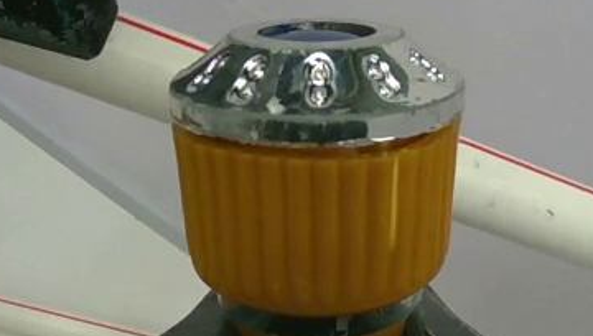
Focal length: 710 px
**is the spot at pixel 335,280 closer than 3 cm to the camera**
No

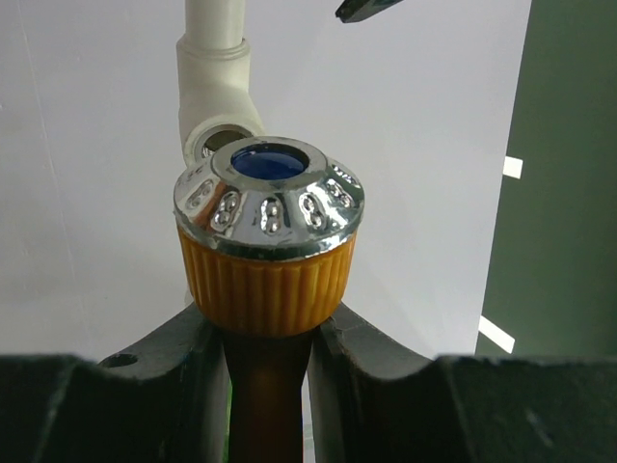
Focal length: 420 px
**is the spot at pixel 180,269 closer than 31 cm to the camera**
No

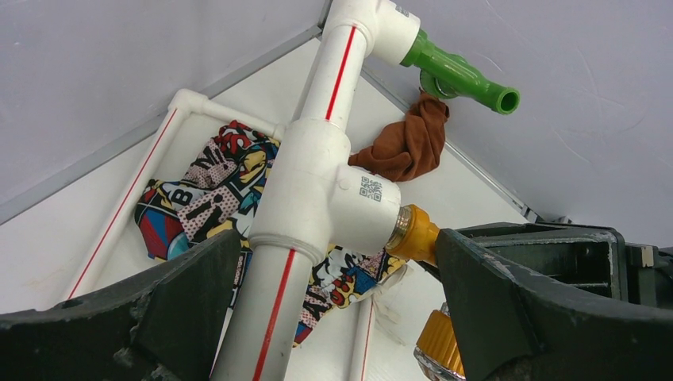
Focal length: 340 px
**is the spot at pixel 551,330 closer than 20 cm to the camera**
Yes

